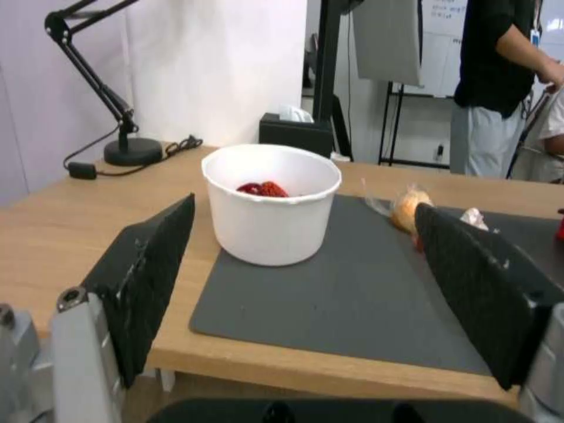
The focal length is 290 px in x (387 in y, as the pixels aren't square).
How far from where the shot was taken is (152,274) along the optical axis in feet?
0.304

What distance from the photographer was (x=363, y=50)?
75.87 inches

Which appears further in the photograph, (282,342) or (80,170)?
(80,170)

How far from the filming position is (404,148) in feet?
9.487

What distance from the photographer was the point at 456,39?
2498 mm

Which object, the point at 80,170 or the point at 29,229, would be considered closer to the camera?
the point at 29,229

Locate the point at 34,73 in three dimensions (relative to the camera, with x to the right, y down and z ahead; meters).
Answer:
(-0.780, -0.319, 0.892)

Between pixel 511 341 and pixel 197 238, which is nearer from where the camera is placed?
pixel 511 341

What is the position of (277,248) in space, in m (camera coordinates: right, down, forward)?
(-0.006, 0.042, 0.413)

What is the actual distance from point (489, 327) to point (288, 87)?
32.71 inches

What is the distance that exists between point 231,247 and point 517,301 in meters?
0.386

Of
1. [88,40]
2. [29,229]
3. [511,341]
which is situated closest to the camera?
[511,341]

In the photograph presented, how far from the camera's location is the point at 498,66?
1328 millimetres

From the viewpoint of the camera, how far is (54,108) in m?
0.920

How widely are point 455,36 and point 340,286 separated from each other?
2.818m

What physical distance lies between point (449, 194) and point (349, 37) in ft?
7.441

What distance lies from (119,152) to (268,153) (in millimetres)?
432

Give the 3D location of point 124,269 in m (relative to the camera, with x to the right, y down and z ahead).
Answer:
(-0.046, 0.013, 0.082)

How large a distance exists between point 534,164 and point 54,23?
2.497 metres

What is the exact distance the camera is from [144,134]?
943 millimetres

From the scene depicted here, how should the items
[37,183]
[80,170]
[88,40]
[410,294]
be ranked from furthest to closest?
[37,183] > [88,40] > [80,170] > [410,294]

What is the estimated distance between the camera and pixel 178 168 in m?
0.740

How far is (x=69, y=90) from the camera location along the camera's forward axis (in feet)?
2.949
